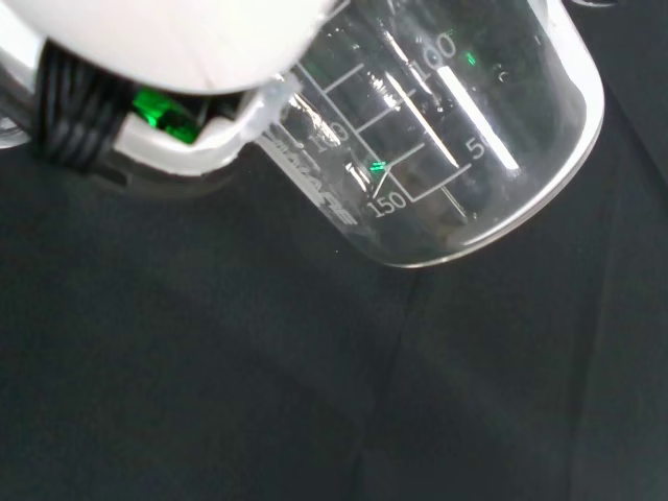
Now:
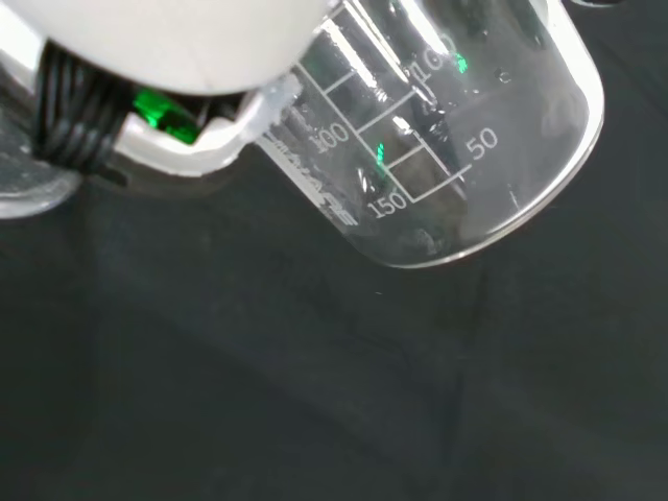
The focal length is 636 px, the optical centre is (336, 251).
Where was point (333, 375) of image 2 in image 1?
[286, 324]
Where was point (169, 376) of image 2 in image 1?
[132, 318]
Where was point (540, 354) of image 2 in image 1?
[466, 313]
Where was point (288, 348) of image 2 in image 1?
[247, 296]
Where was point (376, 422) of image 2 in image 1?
[320, 370]
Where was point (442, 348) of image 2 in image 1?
[384, 303]
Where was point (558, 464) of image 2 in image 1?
[468, 413]
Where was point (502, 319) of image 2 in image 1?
[439, 279]
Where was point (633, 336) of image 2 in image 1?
[544, 300]
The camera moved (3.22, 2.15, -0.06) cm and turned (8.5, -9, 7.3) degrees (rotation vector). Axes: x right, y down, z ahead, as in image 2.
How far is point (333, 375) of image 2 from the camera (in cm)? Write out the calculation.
In image 1: (286, 324)
Lens distortion: small
Corrected for the turn = (286, 324) rotated by (-8.5, 9, -7.3) degrees = (402, 422)
Shift in x = 402 - 333 = 69 px
Pixels from centre = 402 - 336 = 66 px
Depth = (focal length · move right - pixels from centre · move ahead) / shift = (636 · 3.22 - 66 · (-0.06)) / 69 = (2047.92 - (-3.96)) / 69 = 2051.88 / 69 = 29.7 cm
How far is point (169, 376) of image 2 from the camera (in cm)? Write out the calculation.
In image 1: (132, 318)
Lens distortion: small
Corrected for the turn = (132, 318) rotated by (-8.5, 9, -7.3) degrees = (249, 431)
Shift in x = 249 - 169 = 80 px
Pixels from centre = 249 - 336 = -87 px
Depth = (focal length · move right - pixels from centre · move ahead) / shift = (636 · 3.22 - (-87) · (-0.06)) / 80 = (2047.92 - 5.22) / 80 = 2042.7 / 80 = 25.5 cm
